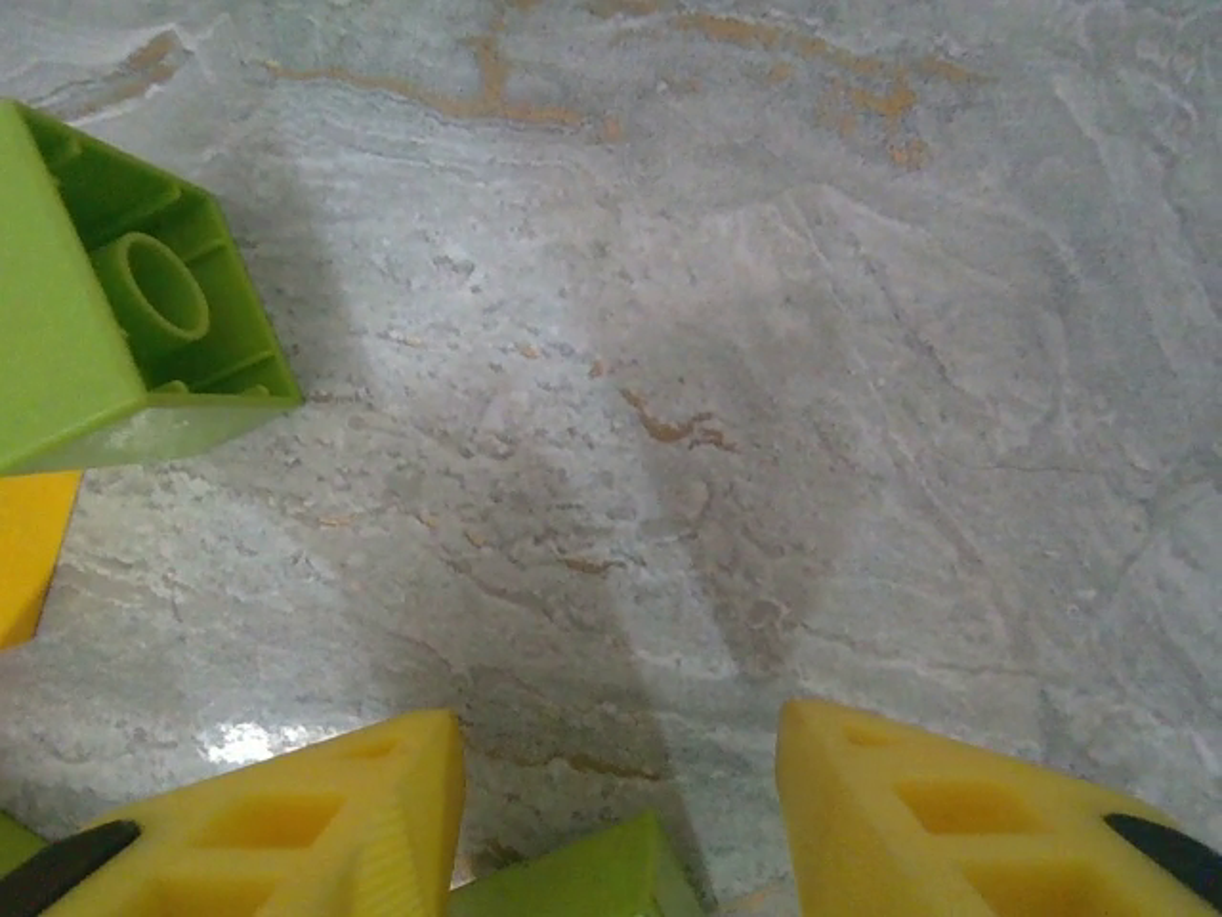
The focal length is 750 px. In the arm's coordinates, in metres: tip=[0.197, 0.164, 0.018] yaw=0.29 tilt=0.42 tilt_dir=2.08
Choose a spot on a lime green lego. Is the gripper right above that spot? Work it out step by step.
Lime green lego: pixel (117, 339)
Where the gripper would land: (627, 720)
Offset right in the picture ≈ -0.045 m
Offset up in the picture ≈ 0.049 m
Picture right, in the arm's axes = (cos(yaw), sin(yaw)) = (cos(0.29), sin(0.29)) = (0.958, 0.286)
Picture up, in the arm's axes = (-sin(yaw), cos(yaw)) = (-0.286, 0.958)
Move = offset right * picture right + offset up * picture up = -0.045 * (0.958, 0.286) + 0.049 * (-0.286, 0.958) = (-0.057, 0.034) m
New position = tip + move = (0.197, 0.164) + (-0.057, 0.034) = (0.140, 0.198) m
Distance to move = sqrt((-0.057)^2 + 0.034^2) = 0.066 m
Lined up (within 0.02 m)? 0.066 >= 0.02, so no
